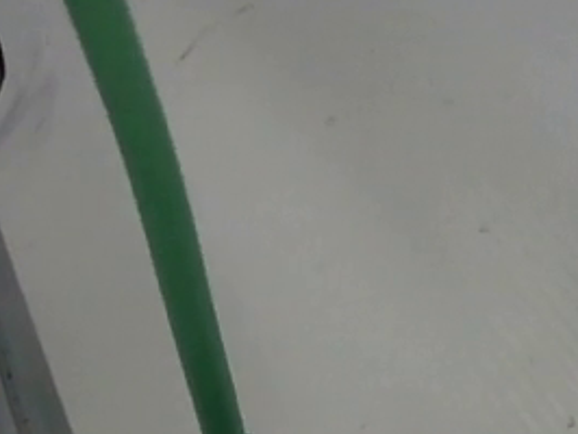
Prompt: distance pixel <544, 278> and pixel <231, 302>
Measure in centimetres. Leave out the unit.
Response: 11

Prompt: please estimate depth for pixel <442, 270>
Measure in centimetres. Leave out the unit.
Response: 29

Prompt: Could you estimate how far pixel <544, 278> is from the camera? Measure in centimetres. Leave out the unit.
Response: 27

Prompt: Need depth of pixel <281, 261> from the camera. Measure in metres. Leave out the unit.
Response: 0.31

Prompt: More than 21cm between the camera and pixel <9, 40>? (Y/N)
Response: Y

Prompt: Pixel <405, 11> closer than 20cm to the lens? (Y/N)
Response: N

